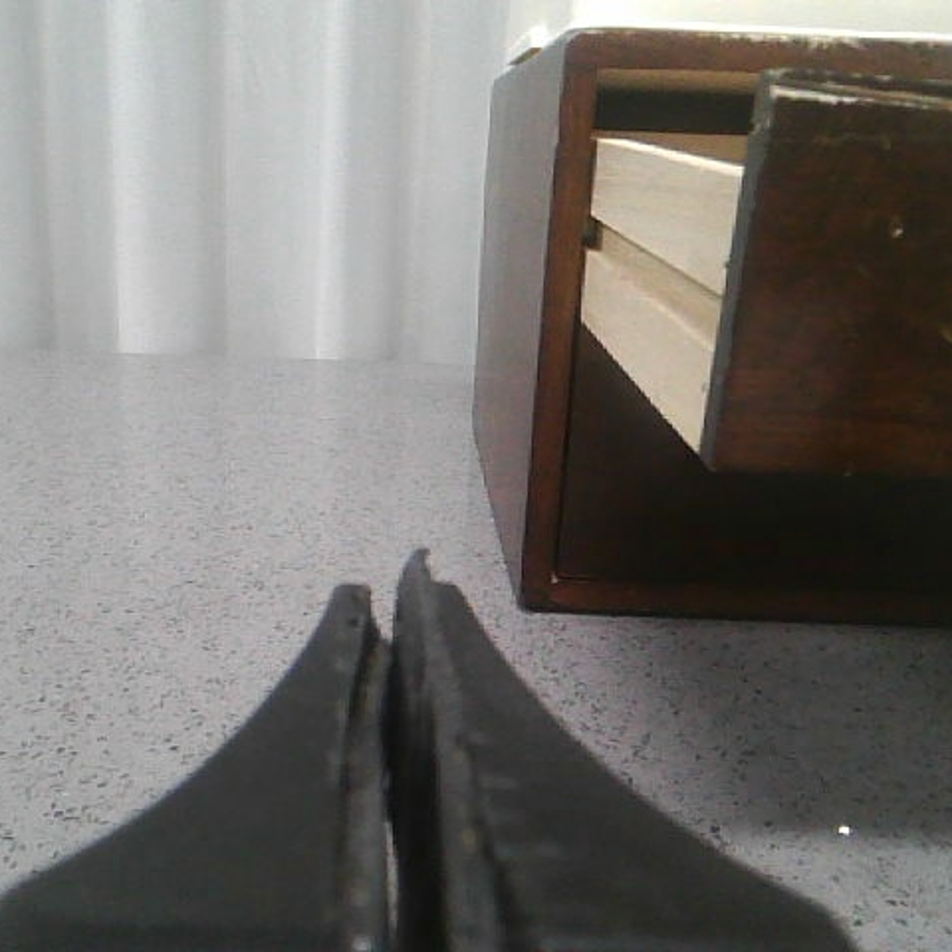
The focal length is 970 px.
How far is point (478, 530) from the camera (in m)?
0.453
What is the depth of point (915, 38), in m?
0.316
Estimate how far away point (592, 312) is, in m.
0.326
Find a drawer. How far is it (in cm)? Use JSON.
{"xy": [810, 288], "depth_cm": 19.1}
